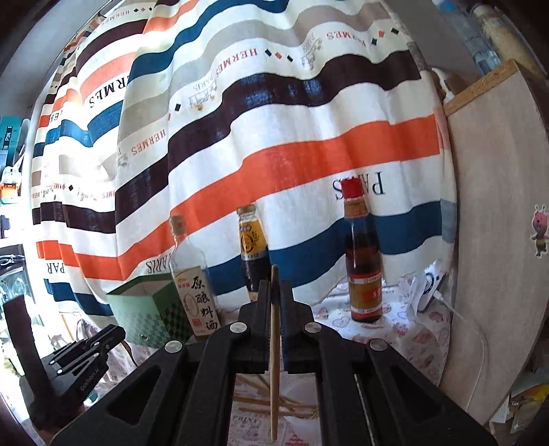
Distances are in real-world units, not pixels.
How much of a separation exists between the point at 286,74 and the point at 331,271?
1.142ft

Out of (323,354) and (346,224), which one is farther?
(346,224)

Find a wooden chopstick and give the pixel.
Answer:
(274, 357)

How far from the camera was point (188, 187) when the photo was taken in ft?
1.19

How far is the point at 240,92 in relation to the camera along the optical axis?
26.7 centimetres

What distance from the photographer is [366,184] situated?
30.6 centimetres

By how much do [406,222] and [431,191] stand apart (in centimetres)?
7.6

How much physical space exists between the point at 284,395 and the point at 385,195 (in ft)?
1.12

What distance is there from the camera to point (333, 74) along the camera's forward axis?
0.26 meters

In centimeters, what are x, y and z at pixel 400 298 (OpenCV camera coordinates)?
(26.3, 13.9, 36.6)

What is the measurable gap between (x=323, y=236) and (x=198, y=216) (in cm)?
22.8

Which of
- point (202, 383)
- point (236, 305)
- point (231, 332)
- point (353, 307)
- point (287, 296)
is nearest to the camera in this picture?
point (202, 383)

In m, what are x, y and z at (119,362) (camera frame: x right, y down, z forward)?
(-0.491, 0.416, 0.431)

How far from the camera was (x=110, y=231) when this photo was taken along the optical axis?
45.5 cm

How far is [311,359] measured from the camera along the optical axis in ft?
0.21

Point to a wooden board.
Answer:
[497,223]

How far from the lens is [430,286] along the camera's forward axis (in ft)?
0.97

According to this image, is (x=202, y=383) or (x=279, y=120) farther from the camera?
(x=279, y=120)

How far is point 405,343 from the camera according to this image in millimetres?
275
